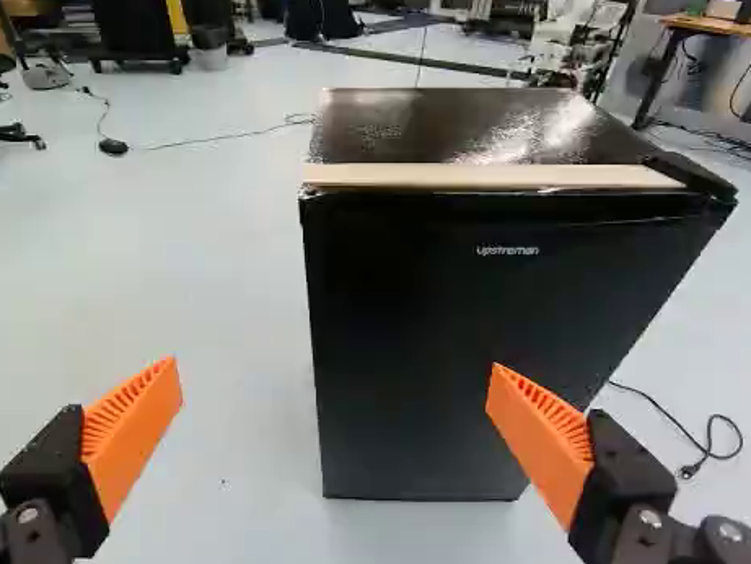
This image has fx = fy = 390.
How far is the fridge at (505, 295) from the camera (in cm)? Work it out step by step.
Physical size ≈ 46.2 cm
Opposite edges: (308, 295), (670, 295)
Size in pixels = 670 - 308 = 362 px
Depth = focal length * physical size / size in pixels = 390 * 46.2 / 362 = 49.8 cm
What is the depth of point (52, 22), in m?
4.479
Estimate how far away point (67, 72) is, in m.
3.783
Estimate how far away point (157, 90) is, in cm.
346.5
